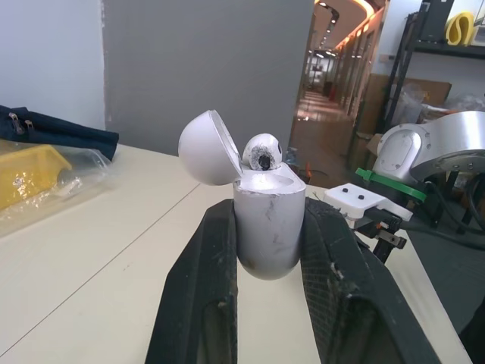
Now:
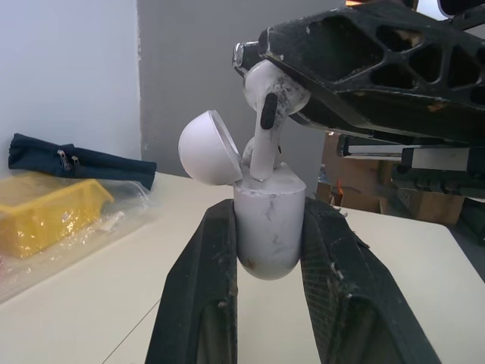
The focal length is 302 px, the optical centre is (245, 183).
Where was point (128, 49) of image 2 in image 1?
[91, 13]
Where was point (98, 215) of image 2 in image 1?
[53, 181]
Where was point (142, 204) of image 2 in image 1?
[100, 172]
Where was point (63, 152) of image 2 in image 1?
[15, 115]
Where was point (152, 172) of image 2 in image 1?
[114, 143]
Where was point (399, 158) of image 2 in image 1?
moved
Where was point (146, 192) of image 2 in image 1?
[106, 162]
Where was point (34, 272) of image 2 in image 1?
out of view
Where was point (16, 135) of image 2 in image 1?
out of view
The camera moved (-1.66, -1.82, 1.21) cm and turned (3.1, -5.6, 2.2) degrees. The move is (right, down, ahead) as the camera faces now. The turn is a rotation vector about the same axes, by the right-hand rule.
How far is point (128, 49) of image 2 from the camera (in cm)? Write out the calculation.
Same point in image 1: (91, 13)
Lens distortion: small
Corrected for the turn = (91, 13) rotated by (-3.1, 5.6, -2.2) degrees = (125, 46)
Disparity in x = 125 - 128 = -3 px, too small to triangulate
Depth ≈ 78.3 cm
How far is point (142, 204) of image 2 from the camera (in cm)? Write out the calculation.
Same point in image 1: (100, 172)
Lens distortion: small
Corrected for the turn = (100, 172) rotated by (-3.1, 5.6, -2.2) degrees = (135, 193)
Disparity in y = 193 - 204 = -11 px
Pixels from centre = 193 - 183 = 10 px
Depth = (focal length · move down - pixels from centre · move ahead) / disparity = (302 · (-1.82) - 10 · 1.21) / (-11) = (-549.64 - 12.1) / (-11) = -561.74 / (-11) = 51.1 cm
